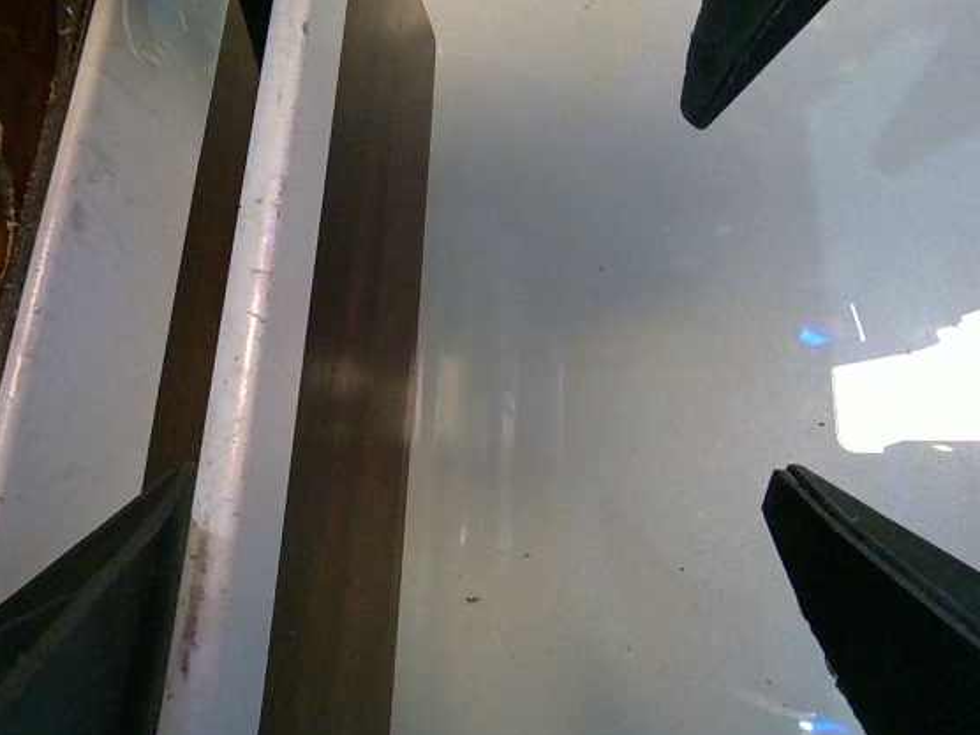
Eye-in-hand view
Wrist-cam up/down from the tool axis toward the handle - Up.
